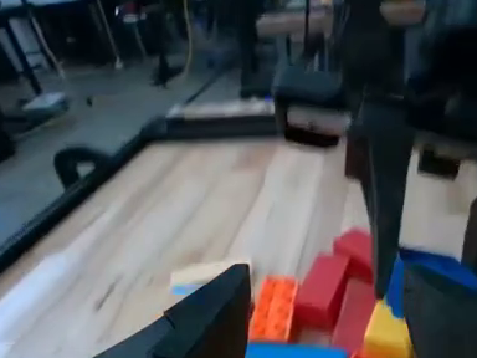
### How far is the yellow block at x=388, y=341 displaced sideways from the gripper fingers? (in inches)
2.2 to the right

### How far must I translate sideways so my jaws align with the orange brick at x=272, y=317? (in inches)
0.9 to the left

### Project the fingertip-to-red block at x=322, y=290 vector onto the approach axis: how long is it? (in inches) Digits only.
6.9

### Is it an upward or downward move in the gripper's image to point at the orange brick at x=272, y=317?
down

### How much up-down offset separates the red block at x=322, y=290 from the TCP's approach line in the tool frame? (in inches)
4.1 down

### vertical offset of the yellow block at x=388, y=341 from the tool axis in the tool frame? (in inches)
4.4 down

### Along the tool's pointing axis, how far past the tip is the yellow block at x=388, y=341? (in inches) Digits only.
4.8

